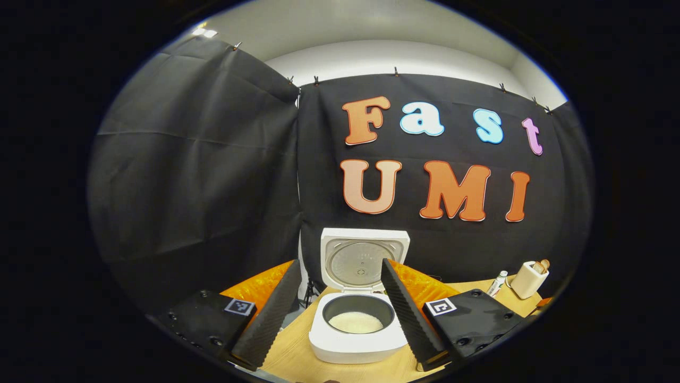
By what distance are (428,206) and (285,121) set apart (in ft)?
3.19

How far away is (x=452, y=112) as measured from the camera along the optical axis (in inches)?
26.68

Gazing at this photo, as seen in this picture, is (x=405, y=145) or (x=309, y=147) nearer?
(x=405, y=145)

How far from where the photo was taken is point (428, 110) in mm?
735

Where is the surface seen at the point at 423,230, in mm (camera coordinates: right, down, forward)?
(422, 219, 772)

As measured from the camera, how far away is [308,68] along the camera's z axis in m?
0.98

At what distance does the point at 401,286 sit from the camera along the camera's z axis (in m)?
0.09

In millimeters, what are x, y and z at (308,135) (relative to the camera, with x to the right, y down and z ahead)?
(-201, -407, 1008)

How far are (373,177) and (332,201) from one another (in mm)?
290

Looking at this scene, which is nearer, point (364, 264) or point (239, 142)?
point (364, 264)

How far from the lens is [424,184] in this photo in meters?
0.76

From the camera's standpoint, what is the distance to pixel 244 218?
65.1 cm

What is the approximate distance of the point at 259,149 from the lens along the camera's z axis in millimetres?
728

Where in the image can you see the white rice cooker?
(357, 324)

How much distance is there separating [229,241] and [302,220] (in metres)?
0.53

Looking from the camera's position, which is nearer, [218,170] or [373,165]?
[218,170]

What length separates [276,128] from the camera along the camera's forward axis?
84.3cm

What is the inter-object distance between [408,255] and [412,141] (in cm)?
67.8
